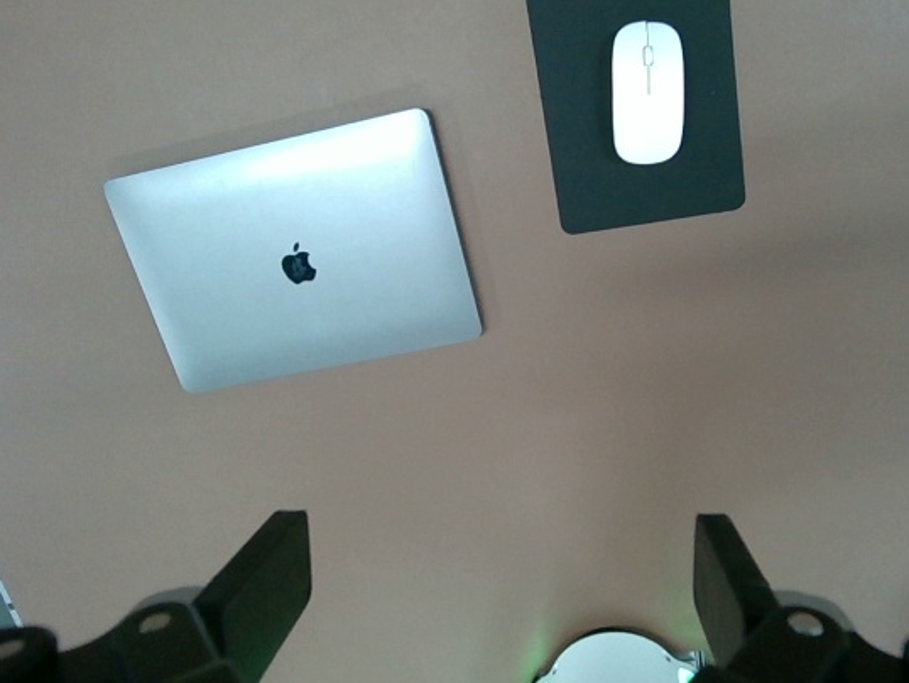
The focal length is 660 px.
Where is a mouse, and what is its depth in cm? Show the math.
Location: (647, 51)
Endpoints: (647, 21), (647, 164)
Size in pixels = 164 - 21 = 143 px
Real size ~ 11.4 cm
Distance = focal length * real size / size in pixels = 660 * 11.4 / 143 = 52.6 cm
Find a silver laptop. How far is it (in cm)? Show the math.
Location: (294, 254)
Endpoints: (146, 293), (454, 221)
Size in pixels = sqrt((454 - 146)**2 + (293 - 221)**2) = 316 px
Real size ~ 30.4 cm
Distance = focal length * real size / size in pixels = 660 * 30.4 / 316 = 63.5 cm
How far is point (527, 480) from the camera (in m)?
0.667
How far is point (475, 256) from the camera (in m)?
0.602
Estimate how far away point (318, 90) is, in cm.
56.4
